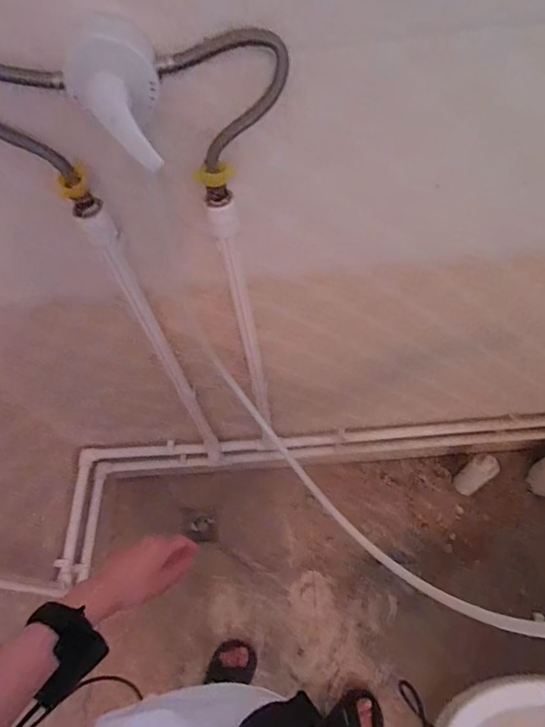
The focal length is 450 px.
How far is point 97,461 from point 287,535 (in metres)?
0.594

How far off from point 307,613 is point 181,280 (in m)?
1.037

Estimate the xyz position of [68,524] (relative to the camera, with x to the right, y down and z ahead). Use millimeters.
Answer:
(-508, 402, 1120)

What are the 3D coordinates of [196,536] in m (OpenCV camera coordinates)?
(-0.232, 0.531, 1.379)

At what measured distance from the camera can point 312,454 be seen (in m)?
1.245

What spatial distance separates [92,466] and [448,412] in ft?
3.075

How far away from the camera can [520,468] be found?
4.407 ft

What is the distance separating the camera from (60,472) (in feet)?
3.589

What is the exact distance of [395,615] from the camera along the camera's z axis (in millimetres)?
1259

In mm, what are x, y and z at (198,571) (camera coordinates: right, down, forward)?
(-218, 613, 1325)

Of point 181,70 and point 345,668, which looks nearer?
point 181,70

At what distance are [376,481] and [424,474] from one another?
0.152m

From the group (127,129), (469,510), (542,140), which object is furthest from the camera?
(469,510)

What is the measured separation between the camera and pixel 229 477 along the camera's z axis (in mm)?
1402

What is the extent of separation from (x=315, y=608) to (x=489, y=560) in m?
0.545

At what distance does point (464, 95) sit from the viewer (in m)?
0.531

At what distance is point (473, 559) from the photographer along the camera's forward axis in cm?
134.8

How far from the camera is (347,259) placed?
68.8 centimetres

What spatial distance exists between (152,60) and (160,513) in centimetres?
124.8

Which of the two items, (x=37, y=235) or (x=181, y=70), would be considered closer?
(x=181, y=70)

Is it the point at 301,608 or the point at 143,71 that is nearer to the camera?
the point at 143,71

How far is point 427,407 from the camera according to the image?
1.074 meters

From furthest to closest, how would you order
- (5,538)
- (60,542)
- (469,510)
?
(469,510) → (60,542) → (5,538)
